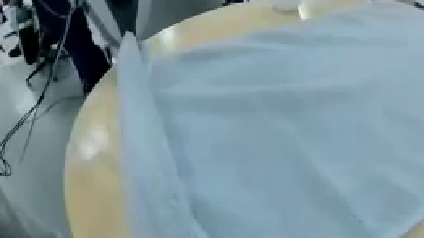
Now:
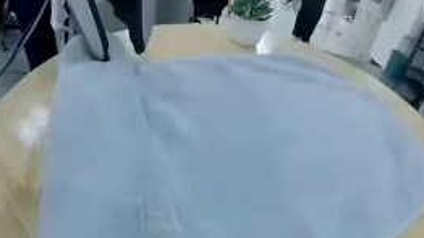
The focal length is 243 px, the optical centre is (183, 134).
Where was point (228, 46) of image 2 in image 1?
[269, 16]
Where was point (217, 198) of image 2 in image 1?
[301, 142]
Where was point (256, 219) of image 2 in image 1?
[341, 153]
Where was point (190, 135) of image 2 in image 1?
[261, 95]
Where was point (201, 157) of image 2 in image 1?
[277, 112]
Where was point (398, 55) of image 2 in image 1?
out of view
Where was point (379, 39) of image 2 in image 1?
out of view
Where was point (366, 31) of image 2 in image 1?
out of view
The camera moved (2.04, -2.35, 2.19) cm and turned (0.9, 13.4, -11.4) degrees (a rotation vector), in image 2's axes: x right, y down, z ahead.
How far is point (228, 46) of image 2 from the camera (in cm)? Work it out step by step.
In image 1: (269, 16)
Lens distortion: too large to triangulate
Depth by eye ≈ 39.1 cm
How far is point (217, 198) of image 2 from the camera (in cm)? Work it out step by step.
In image 1: (301, 142)
Lens distortion: too large to triangulate
Depth by eye ≈ 17.2 cm
